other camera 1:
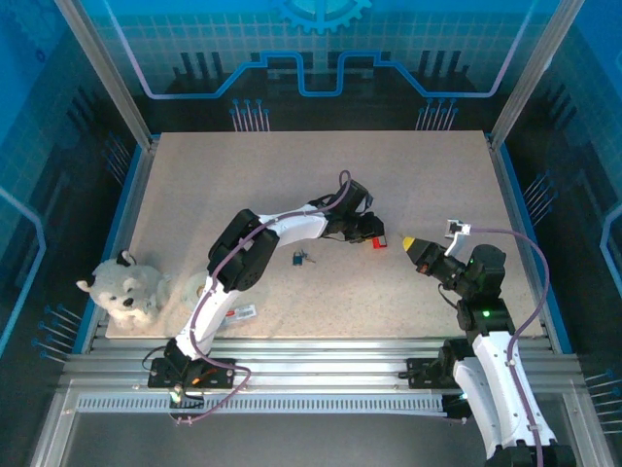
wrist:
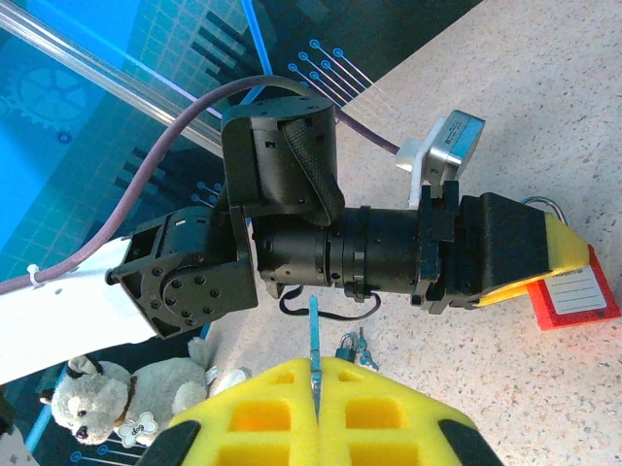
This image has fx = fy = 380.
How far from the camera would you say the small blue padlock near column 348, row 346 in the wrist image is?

412 mm.

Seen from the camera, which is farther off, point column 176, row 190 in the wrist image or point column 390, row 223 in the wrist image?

Point column 176, row 190 in the wrist image.

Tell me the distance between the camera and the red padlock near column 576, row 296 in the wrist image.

228 mm.

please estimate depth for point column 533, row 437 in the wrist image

231 mm.

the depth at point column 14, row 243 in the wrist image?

713 mm.

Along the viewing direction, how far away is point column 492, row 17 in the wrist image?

476 mm.

